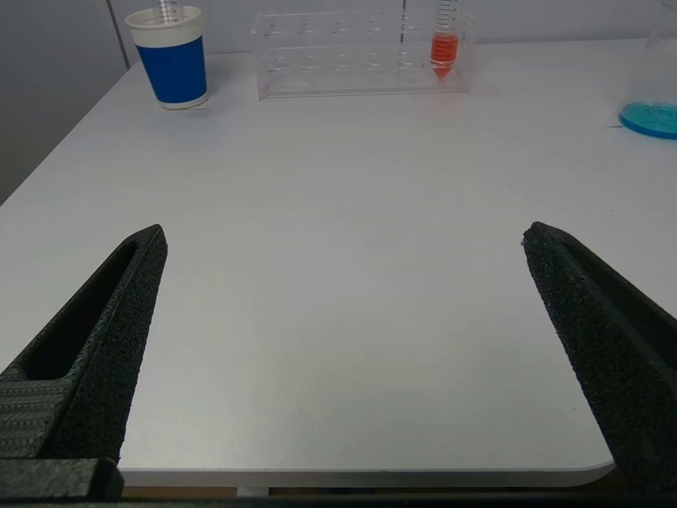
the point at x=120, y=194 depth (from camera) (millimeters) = 387
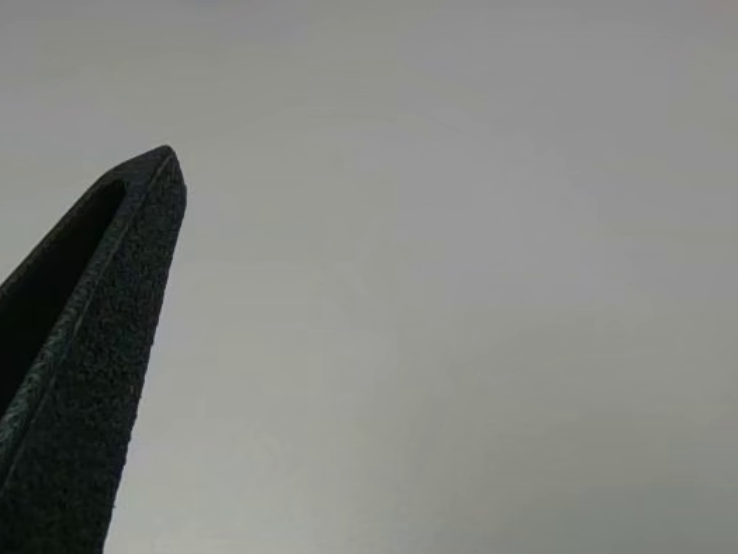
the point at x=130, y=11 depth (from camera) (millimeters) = 455
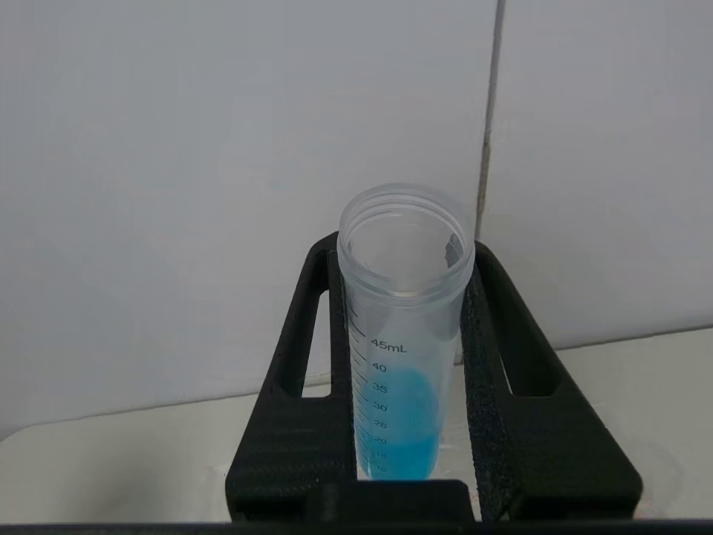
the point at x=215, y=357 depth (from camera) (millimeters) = 373
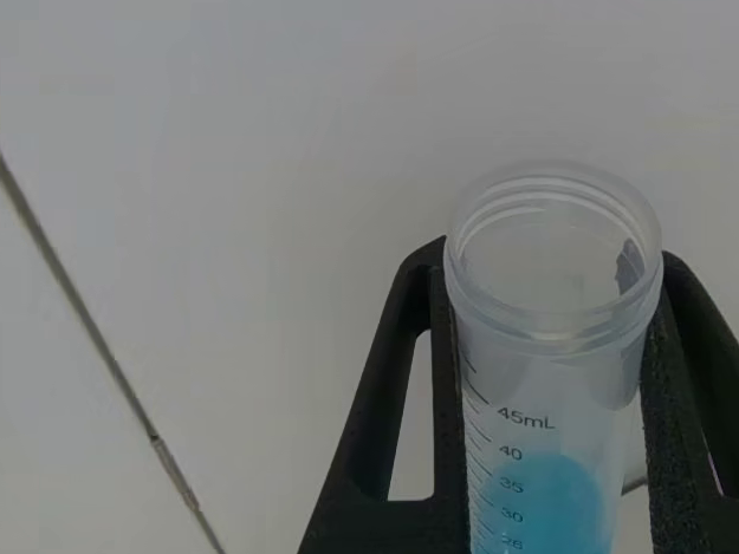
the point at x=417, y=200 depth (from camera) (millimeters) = 318
